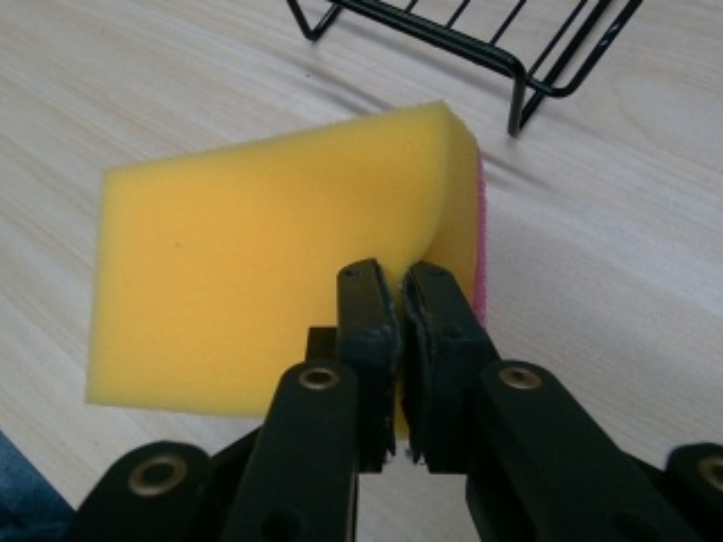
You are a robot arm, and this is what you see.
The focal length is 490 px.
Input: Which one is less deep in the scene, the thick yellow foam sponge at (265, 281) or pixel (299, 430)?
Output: Pretty sure it's pixel (299, 430).
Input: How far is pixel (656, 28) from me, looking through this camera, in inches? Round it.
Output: Estimated at 8 inches.
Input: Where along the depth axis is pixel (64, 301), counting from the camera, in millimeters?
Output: That's 222 millimeters.
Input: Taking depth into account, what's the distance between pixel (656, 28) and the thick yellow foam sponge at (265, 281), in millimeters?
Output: Roughly 188 millimeters.
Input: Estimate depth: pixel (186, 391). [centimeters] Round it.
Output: About 13 centimeters.
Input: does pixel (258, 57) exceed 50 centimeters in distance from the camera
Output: No.
